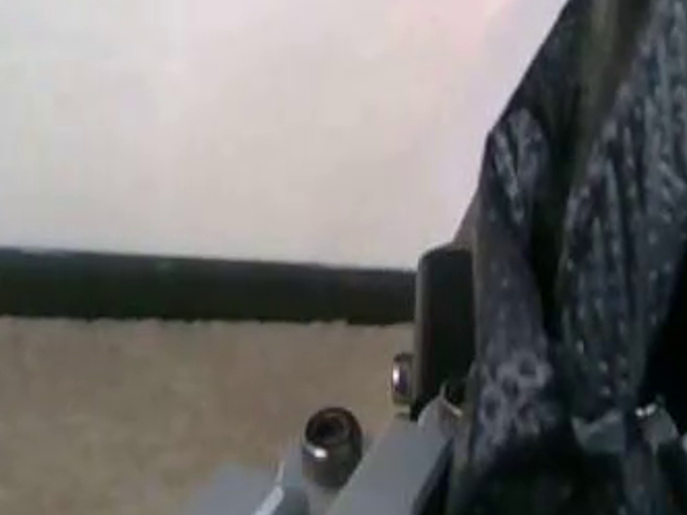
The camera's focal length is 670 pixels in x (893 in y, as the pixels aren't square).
depth from camera for point 11,478
~46.2 cm

depth from camera for point 325,321
~58.9 cm

depth from camera for point 147,193
~46.5 cm

depth from camera for point 220,102
~42.4 cm

depth from camera for point 123,445
~49.4 cm

depth from camera for point 7,396
~48.3 cm

